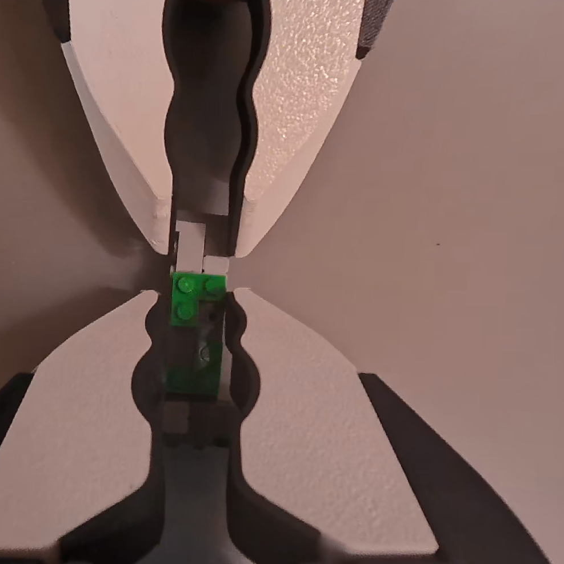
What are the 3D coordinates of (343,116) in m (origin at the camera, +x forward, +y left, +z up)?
(0.195, -0.020, 0.063)

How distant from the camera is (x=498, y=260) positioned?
196 millimetres

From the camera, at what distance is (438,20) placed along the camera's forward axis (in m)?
0.218

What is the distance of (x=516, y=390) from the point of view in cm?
18.4

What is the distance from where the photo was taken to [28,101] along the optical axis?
0.161 m

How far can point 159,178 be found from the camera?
0.116 metres

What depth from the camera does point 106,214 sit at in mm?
159

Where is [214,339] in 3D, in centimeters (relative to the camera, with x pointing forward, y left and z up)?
(13.6, 2.2, -1.8)

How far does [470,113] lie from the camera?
0.210m

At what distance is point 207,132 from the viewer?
0.583 feet

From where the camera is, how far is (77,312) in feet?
0.482
